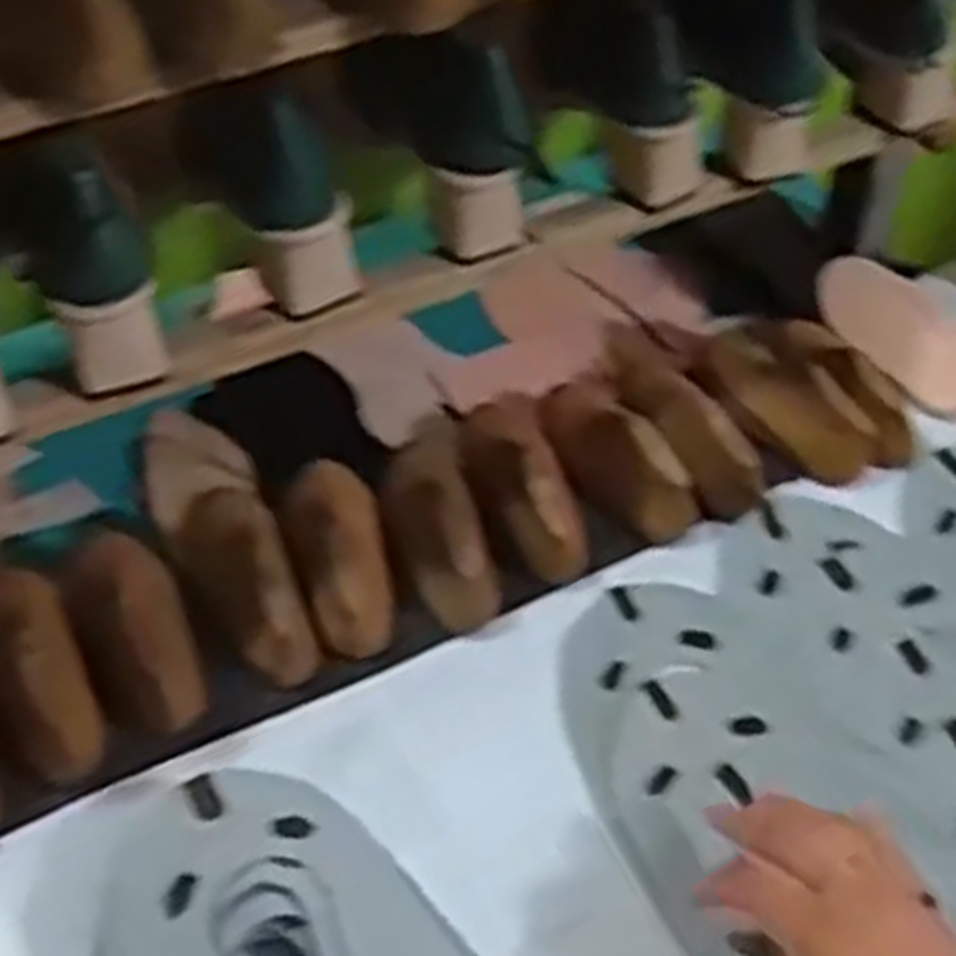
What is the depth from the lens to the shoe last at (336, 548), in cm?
80.0
